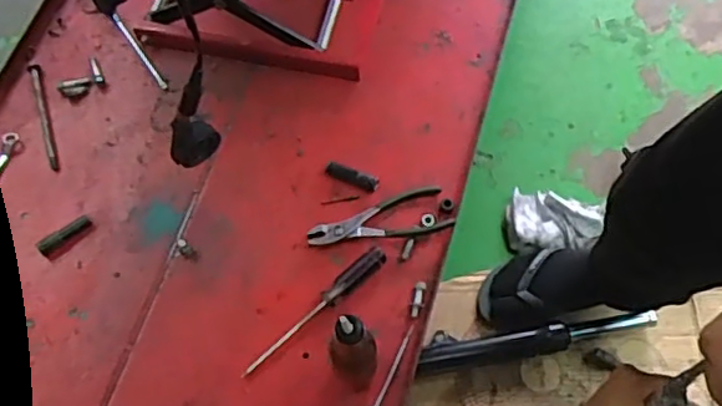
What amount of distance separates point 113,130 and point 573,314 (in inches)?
29.20

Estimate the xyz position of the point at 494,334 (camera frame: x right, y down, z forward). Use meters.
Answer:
(0.198, 0.194, 1.066)

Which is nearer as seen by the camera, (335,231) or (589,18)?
(335,231)

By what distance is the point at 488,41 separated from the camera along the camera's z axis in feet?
3.707

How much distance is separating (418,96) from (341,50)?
5.71 inches

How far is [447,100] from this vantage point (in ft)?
3.523

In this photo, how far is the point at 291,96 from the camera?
1.105 metres

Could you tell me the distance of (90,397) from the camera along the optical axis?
931 millimetres

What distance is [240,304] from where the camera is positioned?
962 millimetres

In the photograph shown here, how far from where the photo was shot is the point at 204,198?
3.404 ft

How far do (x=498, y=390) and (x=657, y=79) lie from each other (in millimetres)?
632

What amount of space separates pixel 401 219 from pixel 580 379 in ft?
1.196

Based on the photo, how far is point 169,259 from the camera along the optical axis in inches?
39.44

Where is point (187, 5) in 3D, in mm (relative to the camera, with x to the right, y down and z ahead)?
(-257, -292, 1070)

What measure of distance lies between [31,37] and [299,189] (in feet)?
1.723

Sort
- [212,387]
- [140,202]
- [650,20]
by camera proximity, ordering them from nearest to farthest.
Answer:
[212,387] → [140,202] → [650,20]

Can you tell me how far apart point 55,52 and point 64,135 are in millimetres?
161

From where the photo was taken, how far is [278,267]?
3.255ft

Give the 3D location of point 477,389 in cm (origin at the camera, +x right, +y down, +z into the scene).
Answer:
(17.1, 27.3, 105.8)

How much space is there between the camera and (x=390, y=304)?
964 millimetres

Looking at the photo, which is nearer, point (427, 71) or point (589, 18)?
point (427, 71)

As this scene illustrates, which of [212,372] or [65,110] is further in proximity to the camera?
[65,110]

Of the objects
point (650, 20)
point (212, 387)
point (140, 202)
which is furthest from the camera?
point (650, 20)
